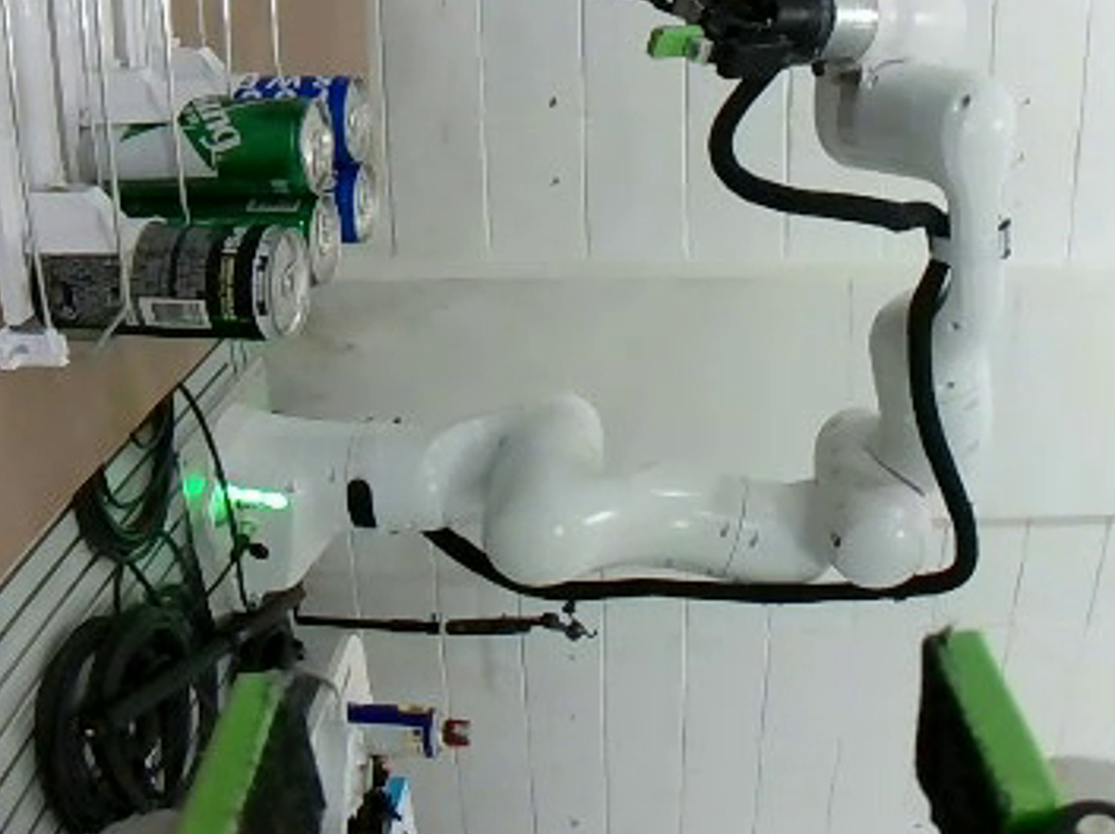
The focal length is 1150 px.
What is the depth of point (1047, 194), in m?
2.199
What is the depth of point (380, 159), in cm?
215.9
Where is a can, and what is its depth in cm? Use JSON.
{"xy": [225, 143], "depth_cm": 55.5}
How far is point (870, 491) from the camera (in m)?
1.020
